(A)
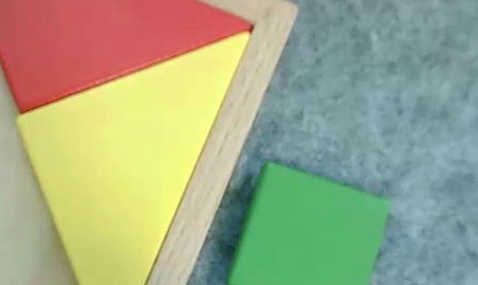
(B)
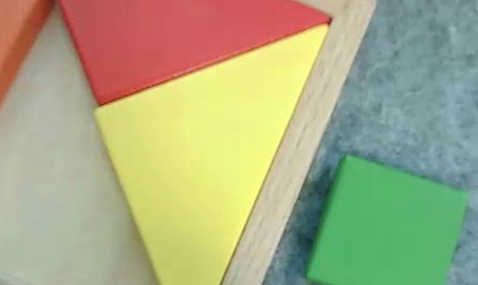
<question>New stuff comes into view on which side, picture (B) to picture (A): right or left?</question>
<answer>right</answer>
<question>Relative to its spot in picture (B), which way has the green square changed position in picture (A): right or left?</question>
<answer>left</answer>
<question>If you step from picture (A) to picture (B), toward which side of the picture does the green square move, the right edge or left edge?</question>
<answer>right edge</answer>
